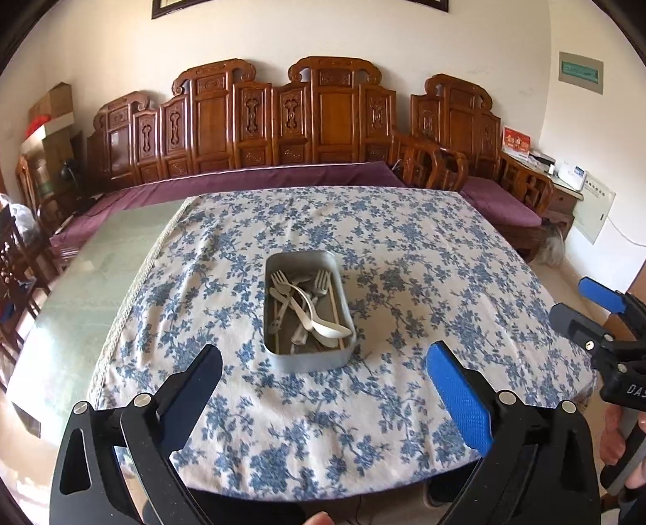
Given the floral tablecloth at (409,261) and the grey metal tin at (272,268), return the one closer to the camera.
The grey metal tin, I think.

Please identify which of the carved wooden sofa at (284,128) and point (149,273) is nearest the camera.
I'd say point (149,273).

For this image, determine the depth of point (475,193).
About 108.9 cm from the camera.

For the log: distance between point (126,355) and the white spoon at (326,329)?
Around 35.2 cm.

